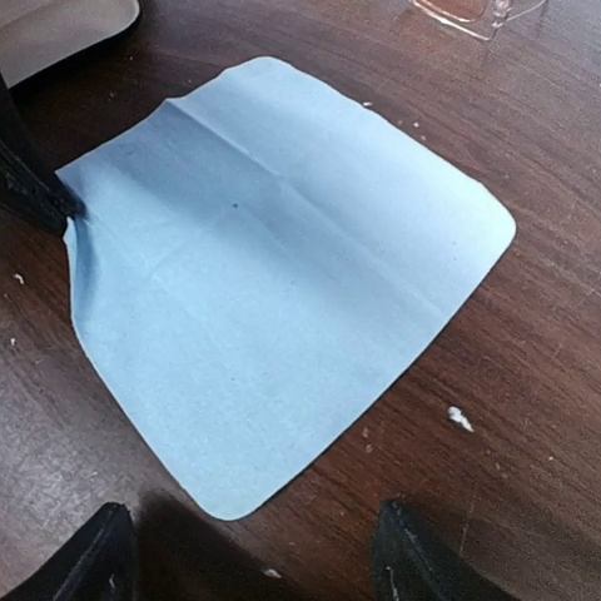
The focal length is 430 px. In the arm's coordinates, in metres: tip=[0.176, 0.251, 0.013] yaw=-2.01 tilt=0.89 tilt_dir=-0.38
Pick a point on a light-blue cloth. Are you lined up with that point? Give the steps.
Light-blue cloth: pixel (273, 249)
Spot straight below the gripper: (253, 523)
Gap right in the picture ~ 0.008 m
Gap up in the picture ~ 0.079 m
Picture right, in the arm's axes = (cos(yaw), sin(yaw)) = (cos(-2.01), sin(-2.01)) = (-0.425, -0.905)
Picture up, in the arm's axes = (-sin(yaw), cos(yaw)) = (0.905, -0.425)
Move = gap right * picture right + gap up * picture up = 0.008 * (-0.425, -0.905) + 0.079 * (0.905, -0.425) = (0.068, -0.041) m
Target = tip + move = (0.176, 0.251) + (0.068, -0.041) = (0.244, 0.210) m
Length of the move = sqrt(0.068**2 + (-0.041)**2) = 0.079 m
Lined up (within 0.02 m)? 0.079 >= 0.02, so no
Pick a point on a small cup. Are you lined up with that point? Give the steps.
Small cup: pixel (477, 18)
Spot straight below the gripper: (253, 523)
Gap right in the picture ~ 0.128 m
Gap up in the picture ~ 0.216 m
Picture right, in the arm's axes = (cos(yaw), sin(yaw)) = (cos(-2.01), sin(-2.01)) = (-0.425, -0.905)
Picture up, in the arm's axes = (-sin(yaw), cos(yaw)) = (0.905, -0.425)
Move = gap right * picture right + gap up * picture up = 0.128 * (-0.425, -0.905) + 0.216 * (0.905, -0.425) = (0.141, -0.208) m
Target = tip + move = (0.176, 0.251) + (0.141, -0.208) = (0.317, 0.043) m
Length of the move = sqrt(0.141**2 + (-0.208)**2) = 0.251 m
Lined up (within 0.02 m)? 0.251 >= 0.02, so no
